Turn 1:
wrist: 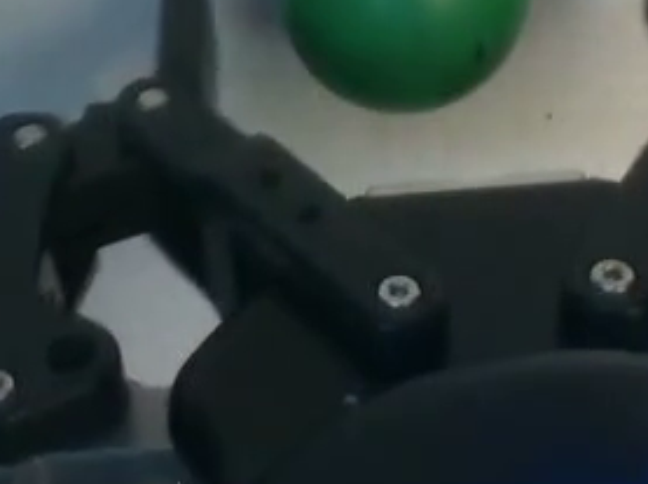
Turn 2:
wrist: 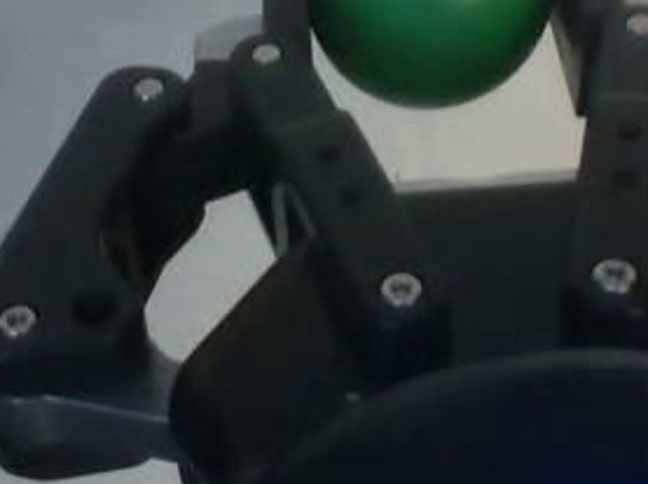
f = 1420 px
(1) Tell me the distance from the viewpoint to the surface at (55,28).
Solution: 0.362 metres
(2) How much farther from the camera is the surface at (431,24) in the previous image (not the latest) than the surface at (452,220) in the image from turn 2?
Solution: 0.078 metres
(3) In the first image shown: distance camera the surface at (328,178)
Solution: 0.300 metres
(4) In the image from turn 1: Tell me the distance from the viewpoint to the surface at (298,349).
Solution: 0.141 metres
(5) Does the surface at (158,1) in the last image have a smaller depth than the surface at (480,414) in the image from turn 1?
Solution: No
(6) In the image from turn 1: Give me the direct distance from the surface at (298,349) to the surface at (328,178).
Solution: 0.161 metres
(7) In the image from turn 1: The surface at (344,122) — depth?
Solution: 0.291 metres
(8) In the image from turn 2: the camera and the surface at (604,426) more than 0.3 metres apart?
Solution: No
